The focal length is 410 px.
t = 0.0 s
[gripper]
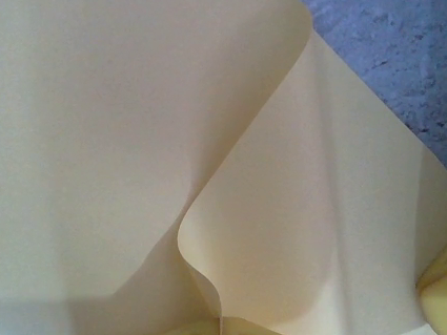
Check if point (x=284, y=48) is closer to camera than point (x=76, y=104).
no
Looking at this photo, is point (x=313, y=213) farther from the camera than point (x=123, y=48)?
yes
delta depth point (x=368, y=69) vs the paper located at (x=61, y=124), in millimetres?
33 mm
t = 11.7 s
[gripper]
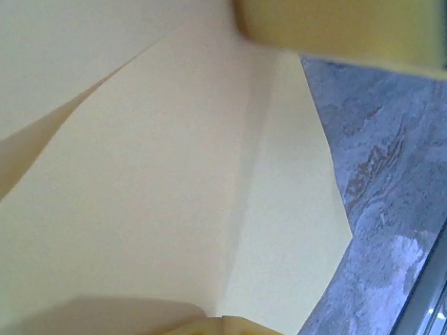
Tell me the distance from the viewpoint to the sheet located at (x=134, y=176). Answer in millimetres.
75 mm
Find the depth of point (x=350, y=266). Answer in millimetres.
147 mm
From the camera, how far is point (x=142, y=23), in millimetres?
74 mm
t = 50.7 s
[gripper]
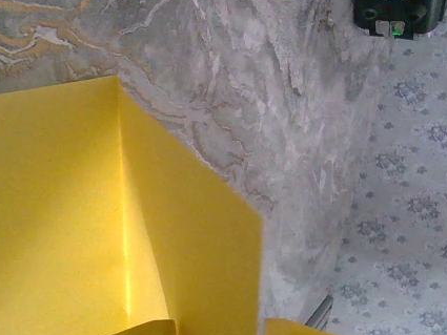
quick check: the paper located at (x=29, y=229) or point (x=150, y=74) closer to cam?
the paper located at (x=29, y=229)
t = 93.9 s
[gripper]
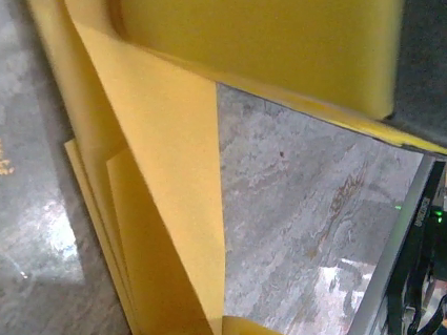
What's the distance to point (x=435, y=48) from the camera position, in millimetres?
51 mm
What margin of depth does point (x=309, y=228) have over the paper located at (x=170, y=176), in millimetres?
75 mm
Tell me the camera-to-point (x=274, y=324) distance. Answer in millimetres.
136 mm
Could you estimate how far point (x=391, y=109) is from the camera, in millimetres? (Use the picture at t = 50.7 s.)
667 mm
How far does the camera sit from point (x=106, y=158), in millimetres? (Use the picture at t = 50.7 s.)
127 mm
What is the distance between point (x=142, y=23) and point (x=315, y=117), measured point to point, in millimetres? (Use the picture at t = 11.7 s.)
61 mm
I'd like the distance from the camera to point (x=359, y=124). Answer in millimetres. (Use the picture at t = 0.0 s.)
111 mm
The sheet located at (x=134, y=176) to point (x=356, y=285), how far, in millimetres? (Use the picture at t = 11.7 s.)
109 mm
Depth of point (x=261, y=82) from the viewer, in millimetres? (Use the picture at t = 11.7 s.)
100 mm
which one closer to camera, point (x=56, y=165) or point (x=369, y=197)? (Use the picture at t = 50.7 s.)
point (x=56, y=165)
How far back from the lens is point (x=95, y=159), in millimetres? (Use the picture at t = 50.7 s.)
123 mm
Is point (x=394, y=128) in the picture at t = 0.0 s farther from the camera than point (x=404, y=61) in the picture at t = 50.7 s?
no
